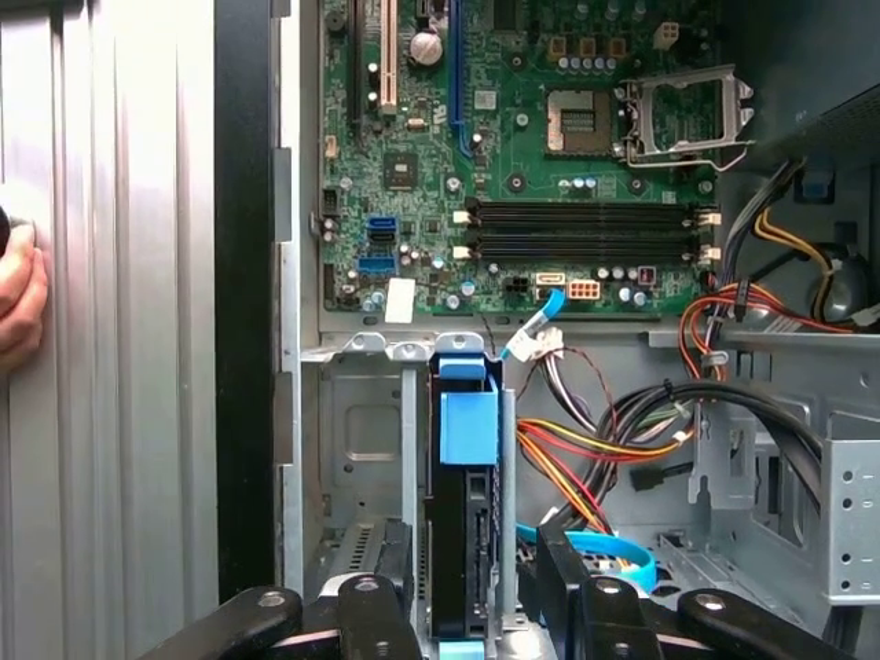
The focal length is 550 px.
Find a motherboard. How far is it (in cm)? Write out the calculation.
Location: (520, 147)
Edges: (323, 158), (718, 158)
Size in the image = 718 - 323 = 395 px
Actual size ~ 23.7 cm
Distance = focal length * actual size / size in the image = 550 * 23.7 / 395 = 33.0 cm
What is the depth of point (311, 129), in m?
0.317
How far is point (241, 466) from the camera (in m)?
0.179
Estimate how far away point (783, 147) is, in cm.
30.1
